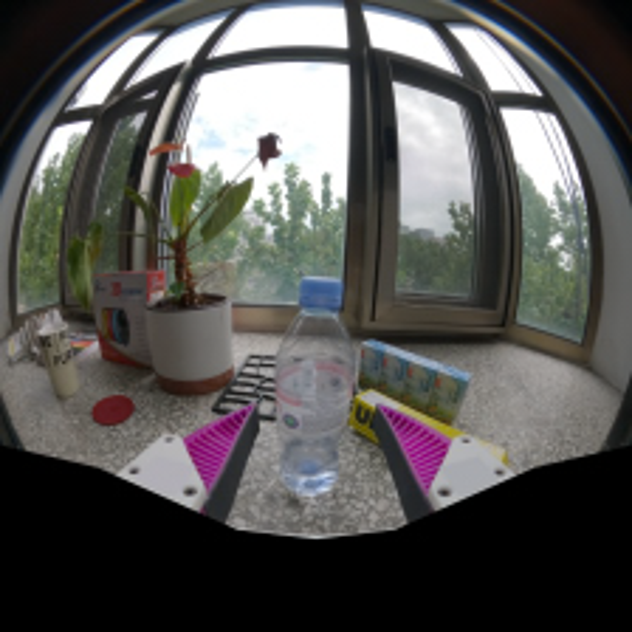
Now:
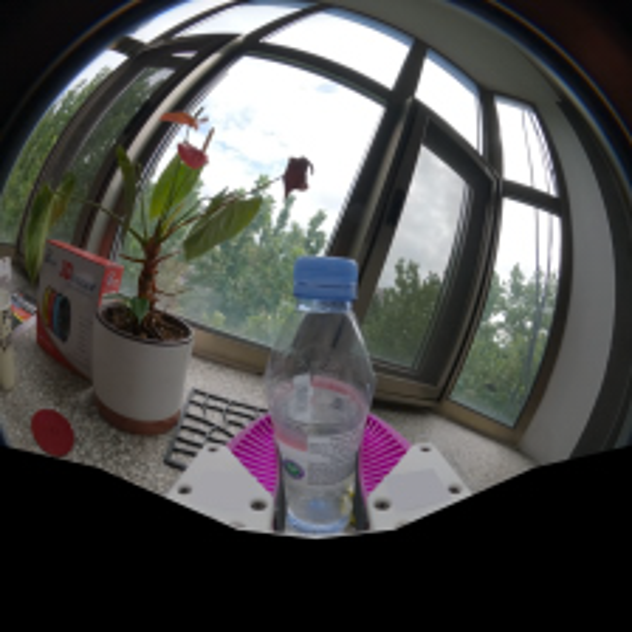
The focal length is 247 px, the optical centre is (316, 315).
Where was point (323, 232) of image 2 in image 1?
[337, 189]
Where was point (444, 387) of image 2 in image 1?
[505, 313]
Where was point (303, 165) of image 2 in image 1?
[271, 139]
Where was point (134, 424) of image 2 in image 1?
[188, 385]
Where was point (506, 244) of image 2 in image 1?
[520, 151]
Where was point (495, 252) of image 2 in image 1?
[512, 162]
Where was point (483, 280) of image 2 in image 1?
[511, 192]
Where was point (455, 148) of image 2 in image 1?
[430, 76]
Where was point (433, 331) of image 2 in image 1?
[479, 254]
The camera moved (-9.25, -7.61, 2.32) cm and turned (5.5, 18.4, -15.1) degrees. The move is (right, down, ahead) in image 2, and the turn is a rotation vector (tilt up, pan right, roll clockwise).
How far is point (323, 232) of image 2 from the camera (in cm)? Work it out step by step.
Same point in image 1: (337, 189)
Lens distortion: too large to triangulate
Depth by eye ≈ 71.4 cm
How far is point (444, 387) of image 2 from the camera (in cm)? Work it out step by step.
Same point in image 1: (505, 313)
Lens distortion: too large to triangulate
Depth by eye ≈ 84.8 cm
